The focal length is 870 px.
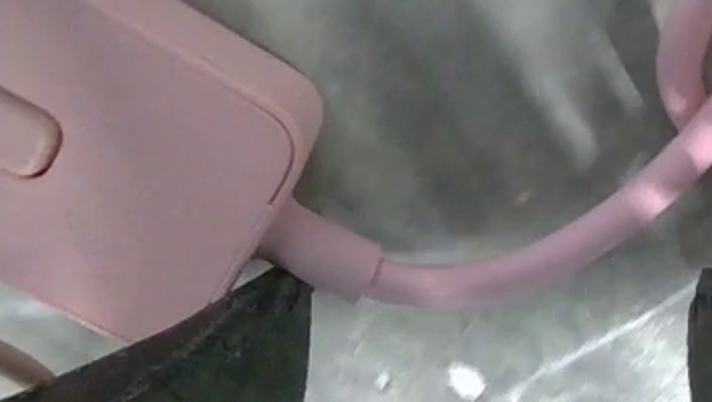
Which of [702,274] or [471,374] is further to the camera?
[471,374]

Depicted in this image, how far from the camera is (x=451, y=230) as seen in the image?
15.3 cm

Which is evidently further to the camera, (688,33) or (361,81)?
(361,81)

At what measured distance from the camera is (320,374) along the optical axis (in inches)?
6.53

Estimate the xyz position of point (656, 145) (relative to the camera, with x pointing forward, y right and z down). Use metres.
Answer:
(0.143, 0.052, -0.010)

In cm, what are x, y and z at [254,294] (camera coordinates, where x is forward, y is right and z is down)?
(13.1, -1.4, 1.3)

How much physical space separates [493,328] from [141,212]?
65 mm

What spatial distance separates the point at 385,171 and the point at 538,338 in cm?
4.2

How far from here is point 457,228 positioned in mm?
153

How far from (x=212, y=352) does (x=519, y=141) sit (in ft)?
0.211

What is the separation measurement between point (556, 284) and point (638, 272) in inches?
0.60

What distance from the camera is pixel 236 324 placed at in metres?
0.118

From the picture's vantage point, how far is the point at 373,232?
0.509ft

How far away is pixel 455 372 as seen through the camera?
0.533ft

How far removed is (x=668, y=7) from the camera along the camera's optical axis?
135 millimetres

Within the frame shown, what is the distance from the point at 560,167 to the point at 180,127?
6.2 cm

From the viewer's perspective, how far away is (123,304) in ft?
0.453

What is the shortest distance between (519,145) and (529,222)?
0.046ft

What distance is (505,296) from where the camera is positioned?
0.153m

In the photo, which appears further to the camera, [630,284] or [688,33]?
[630,284]

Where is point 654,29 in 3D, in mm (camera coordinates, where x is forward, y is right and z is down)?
(137, 49, -28)
